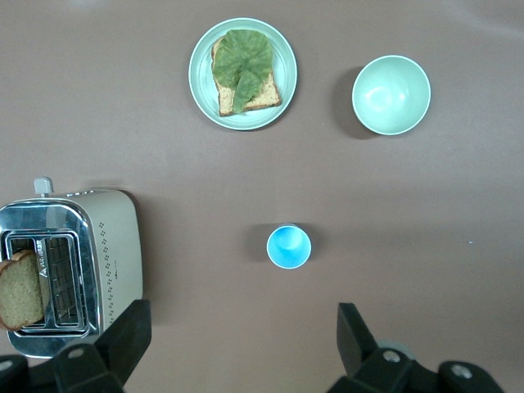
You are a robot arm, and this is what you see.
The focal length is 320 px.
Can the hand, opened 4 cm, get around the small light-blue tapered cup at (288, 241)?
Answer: no
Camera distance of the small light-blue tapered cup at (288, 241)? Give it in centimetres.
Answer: 62.2 cm
